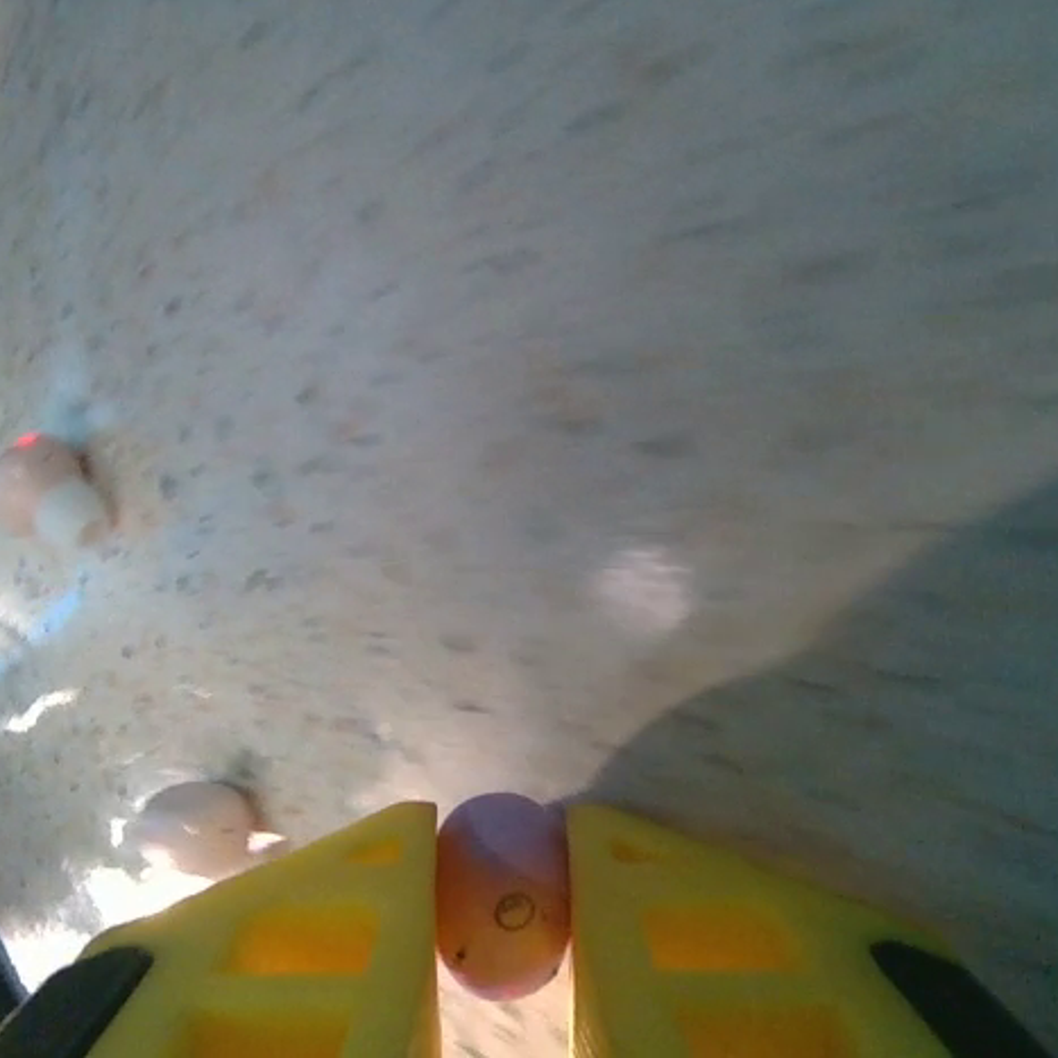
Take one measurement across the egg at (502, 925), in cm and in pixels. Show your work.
Physical size ≈ 2.0 cm
Edges: (502, 794), (502, 1000)
Apparent size = 1000 - 794 = 206 px
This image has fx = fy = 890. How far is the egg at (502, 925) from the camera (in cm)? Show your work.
Distance = focal length × physical size / apparent size = 890 × 2.0 / 206 = 8.6 cm
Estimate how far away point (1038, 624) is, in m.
0.064
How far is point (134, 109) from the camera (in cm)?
12.6
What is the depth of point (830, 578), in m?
0.073
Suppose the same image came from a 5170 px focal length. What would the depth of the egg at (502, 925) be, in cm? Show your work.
Distance = focal length × physical size / apparent size = 5170 × 2.0 / 206 = 50.2 cm
